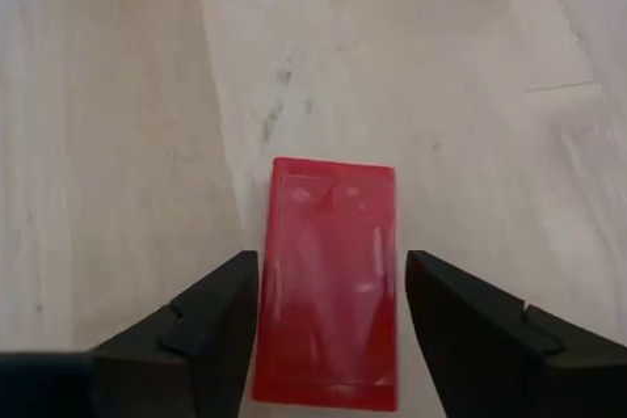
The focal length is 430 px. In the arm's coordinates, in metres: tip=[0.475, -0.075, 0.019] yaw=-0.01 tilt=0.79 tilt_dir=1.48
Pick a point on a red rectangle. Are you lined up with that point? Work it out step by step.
Red rectangle: at (331, 206)
Spot straight below the gripper: (332, 266)
Error right in the image ≈ 0.000 m
Error up in the image ≈ 0.015 m
Image right, in the arm's axes = (cos(yaw), sin(yaw)) = (cos(-0.01), sin(-0.01)) = (1.000, -0.010)
Image up, in the arm's axes = (-sin(yaw), cos(yaw)) = (0.010, 1.000)
Move = error right × image right + error up × image up = 0.000 × (1.000, -0.010) + 0.015 × (0.010, 1.000) = (0.000, 0.015) m
Goal = tip + move = (0.475, -0.075) + (0.000, 0.015) = (0.475, -0.060) m
Length of the move = √(0.000² + 0.015²) = 0.015 m
Lined up (within 0.02 m)? 0.015 < 0.02, so yes
